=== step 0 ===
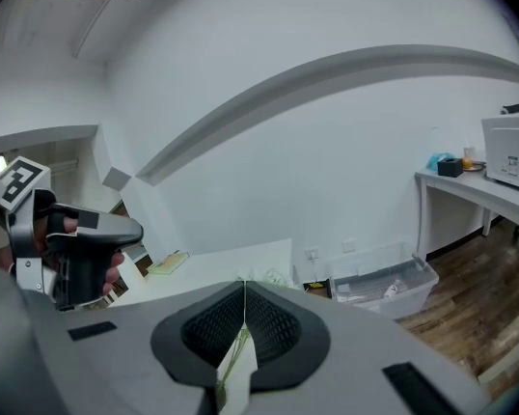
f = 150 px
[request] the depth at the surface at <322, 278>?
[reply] I'd estimate 42.3 inches.
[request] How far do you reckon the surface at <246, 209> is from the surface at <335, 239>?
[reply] 25.9 inches or so.
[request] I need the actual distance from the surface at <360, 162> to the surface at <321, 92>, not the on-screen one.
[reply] Somewhere around 17.9 inches.
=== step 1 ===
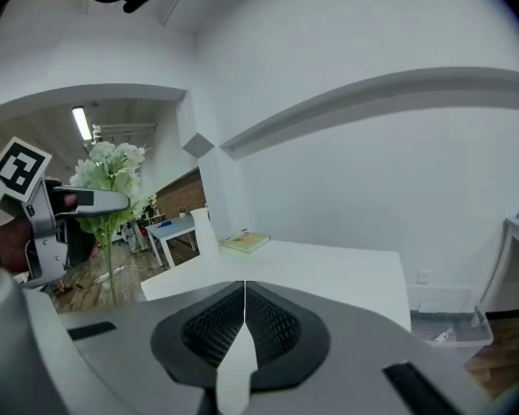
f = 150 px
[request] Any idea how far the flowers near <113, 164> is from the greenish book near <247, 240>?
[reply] Best guess: 25.1 inches.
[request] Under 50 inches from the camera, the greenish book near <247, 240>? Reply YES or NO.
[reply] YES
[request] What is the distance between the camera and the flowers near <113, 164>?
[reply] About 6.0 inches from the camera.
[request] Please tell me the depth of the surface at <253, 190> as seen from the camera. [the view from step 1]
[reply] Somewhere near 52.2 inches.
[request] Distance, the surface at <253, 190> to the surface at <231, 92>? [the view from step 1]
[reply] It comes to 34.2 inches.
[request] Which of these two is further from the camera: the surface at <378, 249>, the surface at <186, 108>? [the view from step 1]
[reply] It's the surface at <186, 108>.
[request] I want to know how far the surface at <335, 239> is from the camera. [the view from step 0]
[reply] Maybe 37.3 inches.
